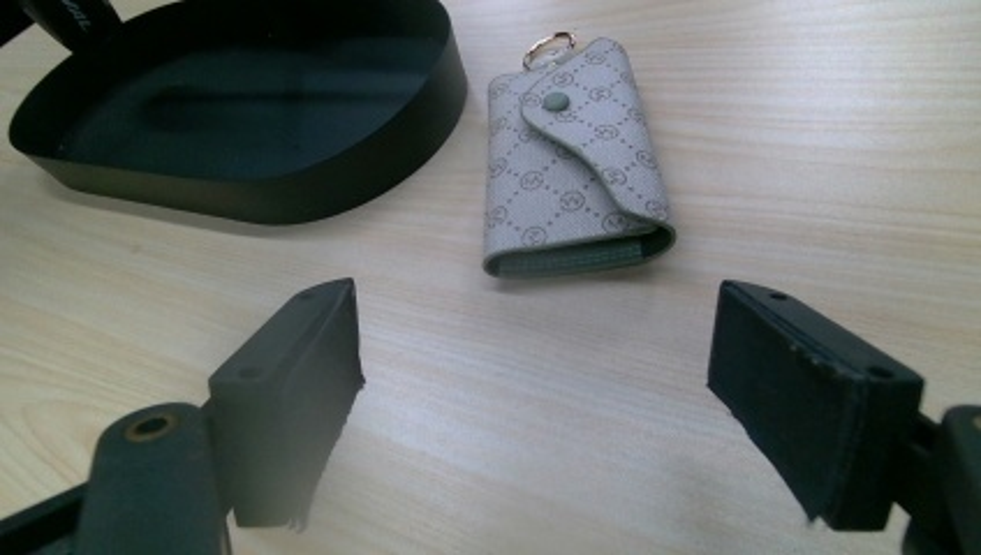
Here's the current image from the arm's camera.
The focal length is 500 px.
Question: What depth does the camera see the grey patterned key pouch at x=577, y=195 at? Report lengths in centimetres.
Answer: Depth: 17 centimetres.

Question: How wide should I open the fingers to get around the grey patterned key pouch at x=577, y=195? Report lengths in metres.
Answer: Just about 0.06 metres.

